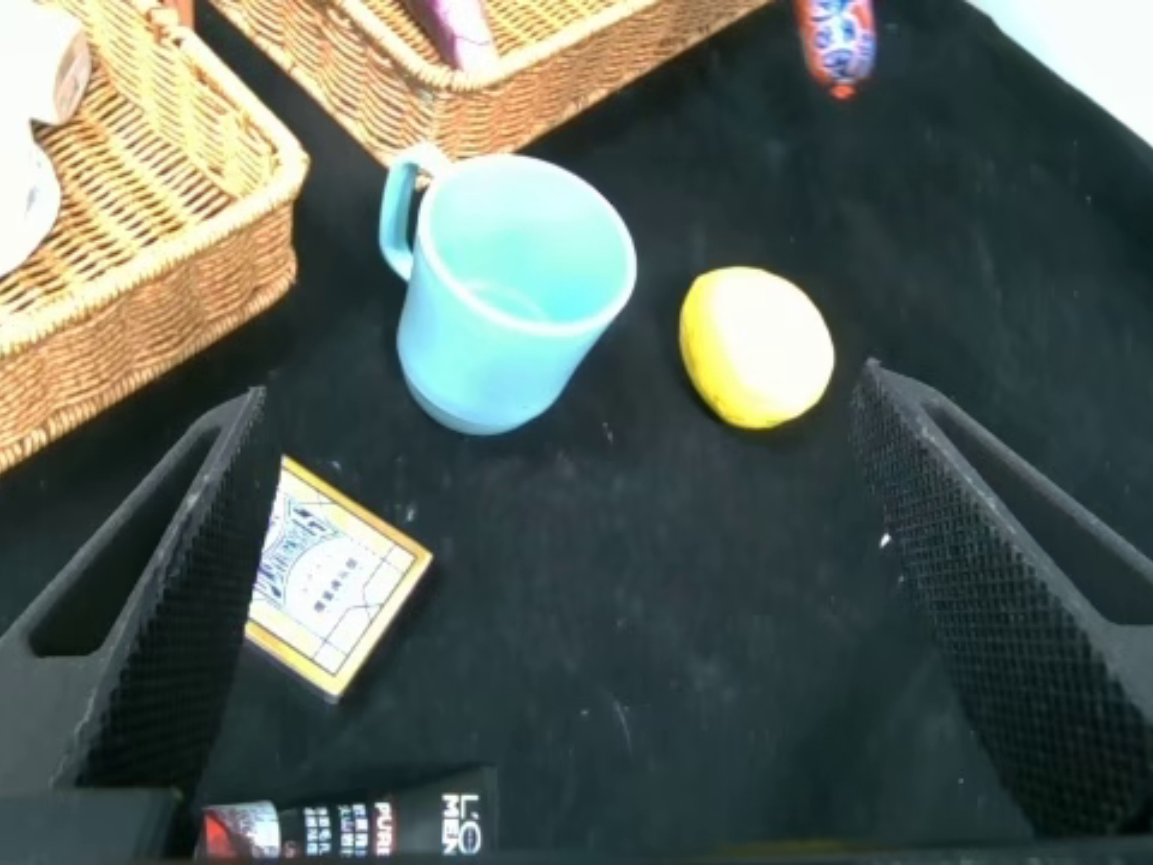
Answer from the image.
The estimated width of the yellow lemon is 7 centimetres.
Looking through the camera, the card box is about 27 centimetres away.
The blue mug sits 34 centimetres from the camera.
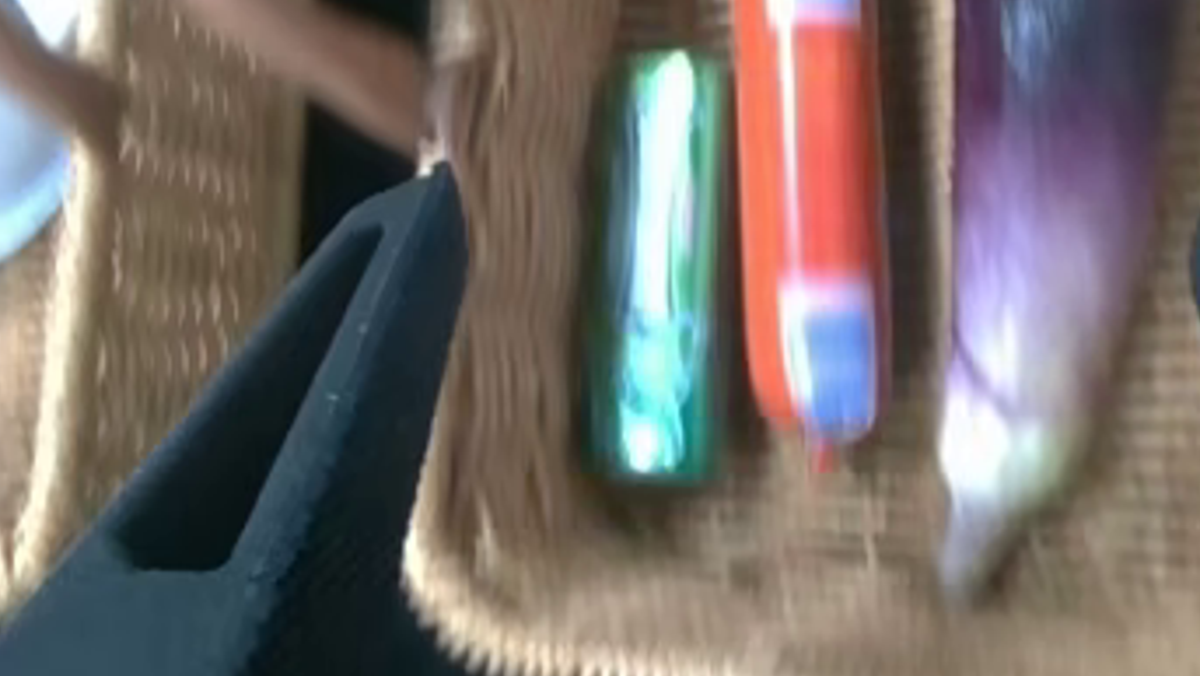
The estimated width of the green gum pack is 3 centimetres.
Looking through the camera, the green gum pack is about 23 centimetres away.
The purple eggplant sits 20 centimetres from the camera.
